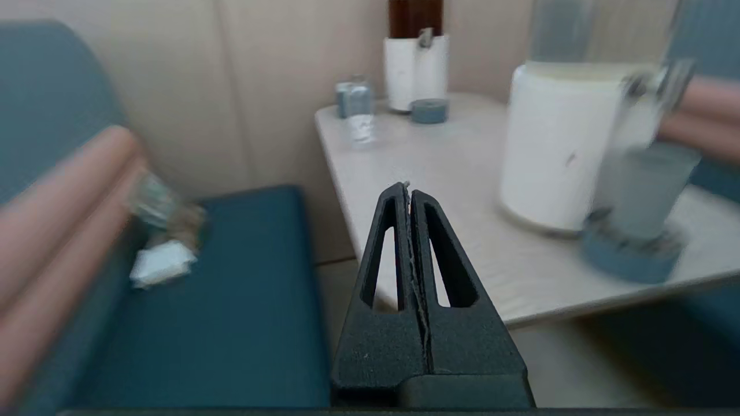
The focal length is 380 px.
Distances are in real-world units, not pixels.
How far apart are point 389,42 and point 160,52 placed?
75.4 centimetres

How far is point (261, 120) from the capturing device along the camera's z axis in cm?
143.9

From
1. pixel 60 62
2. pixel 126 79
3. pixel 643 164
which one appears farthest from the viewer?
pixel 126 79

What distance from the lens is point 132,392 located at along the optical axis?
729mm

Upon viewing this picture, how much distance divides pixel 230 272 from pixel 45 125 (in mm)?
543

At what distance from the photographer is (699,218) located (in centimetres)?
64.1

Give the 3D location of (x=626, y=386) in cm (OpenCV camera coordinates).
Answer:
(79.7, 53.9, 115.9)

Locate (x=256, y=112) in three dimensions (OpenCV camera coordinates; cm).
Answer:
(-42.8, -37.8, 142.1)

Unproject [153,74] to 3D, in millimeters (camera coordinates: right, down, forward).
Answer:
(-727, -464, 1261)

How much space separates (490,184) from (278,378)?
0.573 metres

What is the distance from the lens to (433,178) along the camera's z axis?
819mm

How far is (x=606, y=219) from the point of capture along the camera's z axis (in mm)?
540

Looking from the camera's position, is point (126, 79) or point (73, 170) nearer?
point (73, 170)

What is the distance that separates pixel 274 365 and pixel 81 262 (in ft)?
1.506

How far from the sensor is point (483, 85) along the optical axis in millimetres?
1554

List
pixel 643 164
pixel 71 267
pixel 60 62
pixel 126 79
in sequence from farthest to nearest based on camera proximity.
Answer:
pixel 126 79 > pixel 60 62 > pixel 71 267 > pixel 643 164

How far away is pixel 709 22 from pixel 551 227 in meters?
1.170

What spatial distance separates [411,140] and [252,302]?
0.595 m

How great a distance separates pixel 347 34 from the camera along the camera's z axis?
137.6 centimetres

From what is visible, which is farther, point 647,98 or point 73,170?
point 73,170

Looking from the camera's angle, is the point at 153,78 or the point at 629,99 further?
the point at 153,78

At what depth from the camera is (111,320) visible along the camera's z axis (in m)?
0.912

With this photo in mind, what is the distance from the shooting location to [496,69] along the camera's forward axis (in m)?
1.532
